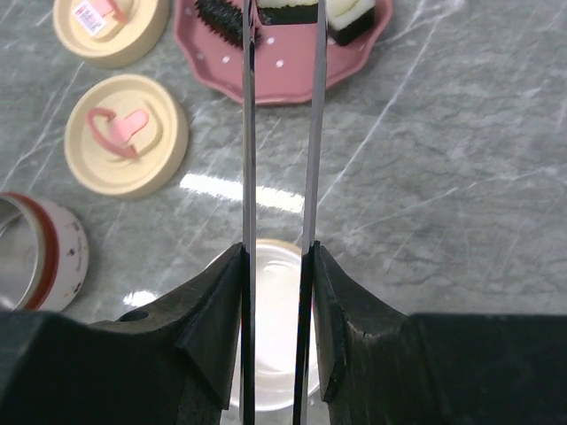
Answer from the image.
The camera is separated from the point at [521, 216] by 26.9 centimetres.
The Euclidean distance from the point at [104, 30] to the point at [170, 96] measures 10.2 centimetres.
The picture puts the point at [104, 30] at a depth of 33.6 centimetres.
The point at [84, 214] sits 33.2 centimetres from the camera.
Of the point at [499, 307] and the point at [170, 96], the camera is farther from the point at [170, 96].
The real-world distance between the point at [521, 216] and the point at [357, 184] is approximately 12.9 centimetres.
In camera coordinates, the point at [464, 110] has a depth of 28.7 centimetres.
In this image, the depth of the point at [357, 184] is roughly 29.3 centimetres.
